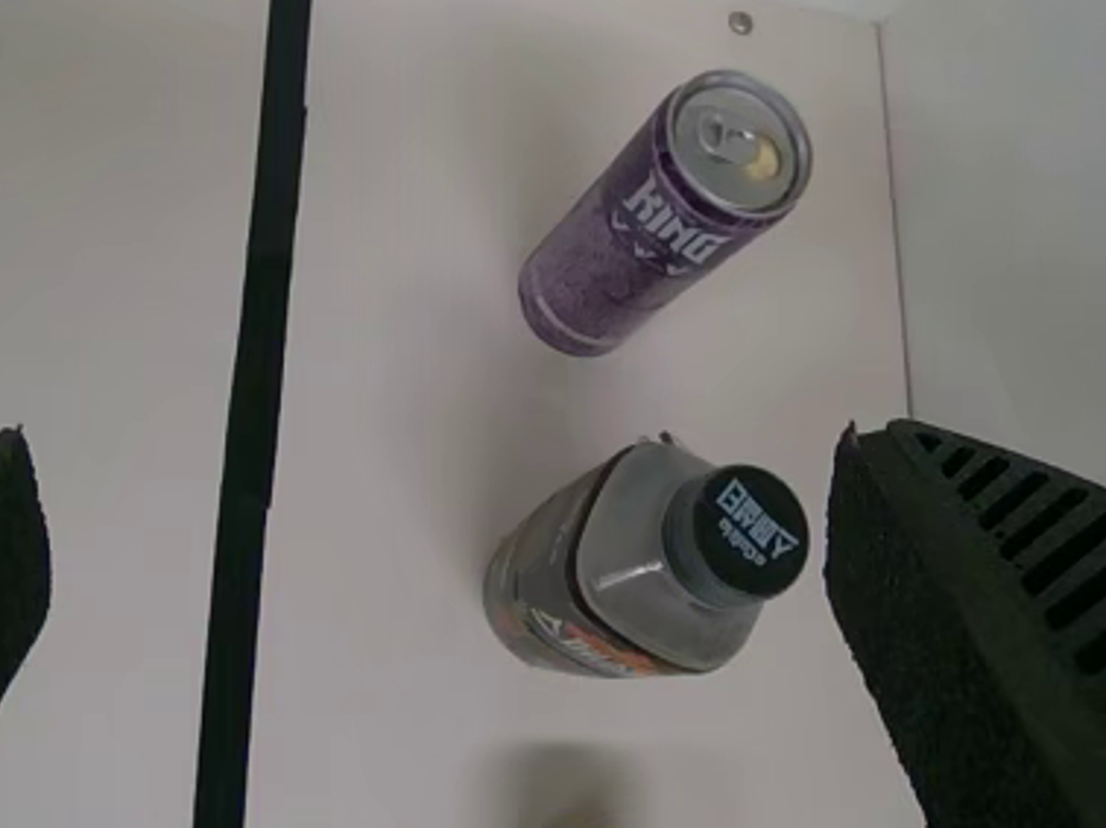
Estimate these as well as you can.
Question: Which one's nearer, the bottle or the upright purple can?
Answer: The bottle

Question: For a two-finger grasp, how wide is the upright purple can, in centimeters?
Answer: 5.2 cm

